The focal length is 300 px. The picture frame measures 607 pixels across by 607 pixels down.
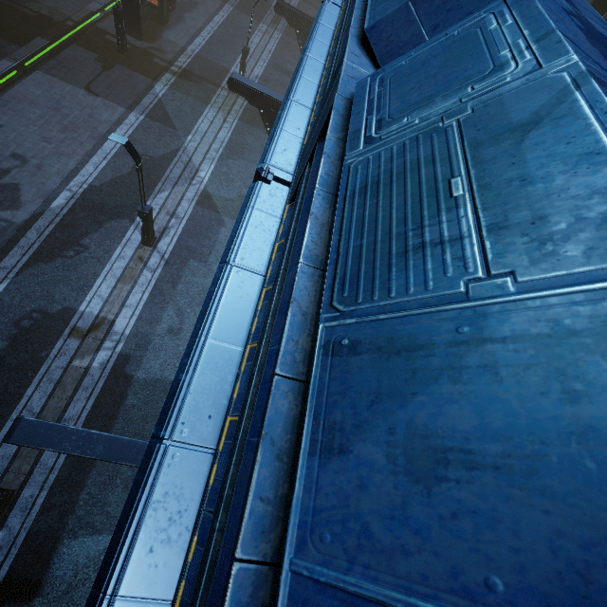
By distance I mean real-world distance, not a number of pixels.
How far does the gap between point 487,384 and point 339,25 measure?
6.87 metres

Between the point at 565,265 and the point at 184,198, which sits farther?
the point at 184,198

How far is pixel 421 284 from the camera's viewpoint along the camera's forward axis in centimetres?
94

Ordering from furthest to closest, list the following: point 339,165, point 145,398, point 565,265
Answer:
point 145,398 → point 339,165 → point 565,265

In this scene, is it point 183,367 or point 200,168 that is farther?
point 200,168

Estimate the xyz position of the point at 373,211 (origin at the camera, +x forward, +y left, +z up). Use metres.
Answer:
(1.24, -0.29, 0.37)

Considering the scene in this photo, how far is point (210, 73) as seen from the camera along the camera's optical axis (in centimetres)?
2370

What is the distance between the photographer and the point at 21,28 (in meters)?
20.3

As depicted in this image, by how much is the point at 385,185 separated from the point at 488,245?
1.82 ft

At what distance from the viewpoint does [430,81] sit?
1537mm

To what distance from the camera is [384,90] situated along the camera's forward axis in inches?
68.8

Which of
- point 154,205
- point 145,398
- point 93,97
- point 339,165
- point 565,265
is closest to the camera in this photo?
point 565,265

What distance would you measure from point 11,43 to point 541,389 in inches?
1254

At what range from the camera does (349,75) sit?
7.37ft

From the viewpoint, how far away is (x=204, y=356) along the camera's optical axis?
2301 millimetres

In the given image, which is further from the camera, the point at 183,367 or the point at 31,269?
the point at 31,269

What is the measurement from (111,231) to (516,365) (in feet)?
58.9

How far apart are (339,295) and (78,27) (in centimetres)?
3329

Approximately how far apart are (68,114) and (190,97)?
7890 millimetres

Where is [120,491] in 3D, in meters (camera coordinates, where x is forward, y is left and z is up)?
(10.89, 6.55, -6.76)

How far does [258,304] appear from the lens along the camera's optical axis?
97.3 inches

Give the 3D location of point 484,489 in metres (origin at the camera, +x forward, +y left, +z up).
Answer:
(0.61, -0.36, -0.38)

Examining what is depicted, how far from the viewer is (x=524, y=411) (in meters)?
0.64
